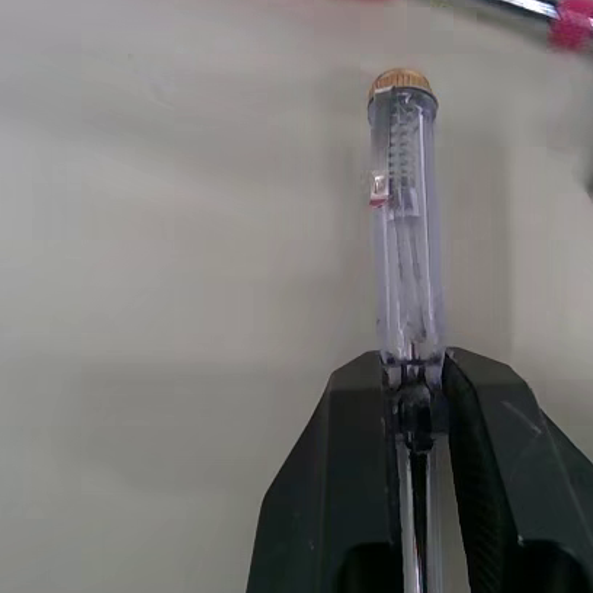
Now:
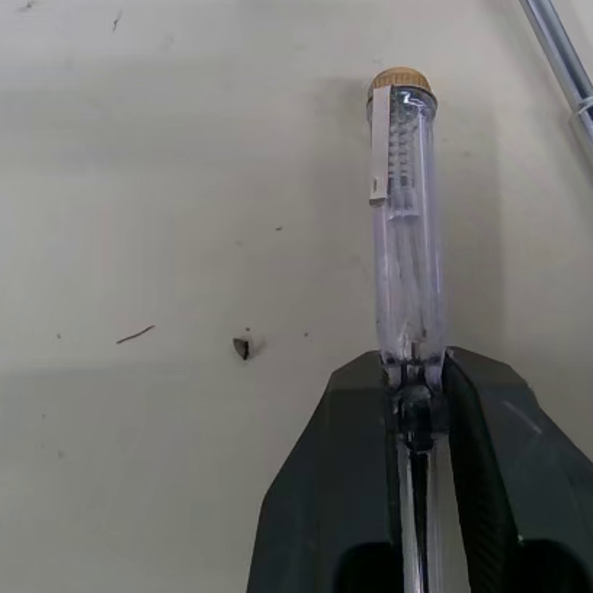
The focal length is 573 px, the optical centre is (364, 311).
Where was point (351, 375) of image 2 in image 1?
on the gripper
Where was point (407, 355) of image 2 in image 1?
moved
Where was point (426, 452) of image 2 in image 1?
on the gripper
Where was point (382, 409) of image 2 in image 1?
on the gripper
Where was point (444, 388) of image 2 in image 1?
on the gripper
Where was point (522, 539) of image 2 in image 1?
on the gripper
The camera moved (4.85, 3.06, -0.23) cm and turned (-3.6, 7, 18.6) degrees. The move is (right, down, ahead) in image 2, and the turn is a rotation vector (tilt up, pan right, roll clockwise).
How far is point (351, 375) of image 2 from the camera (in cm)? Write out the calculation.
Same point in image 1: it moves with the camera, so can't triangulate
Depth by eye ≈ 8.9 cm
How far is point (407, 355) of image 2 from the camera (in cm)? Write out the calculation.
Same point in image 1: it moved, so can't triangulate
Depth by eye ≈ 9.5 cm
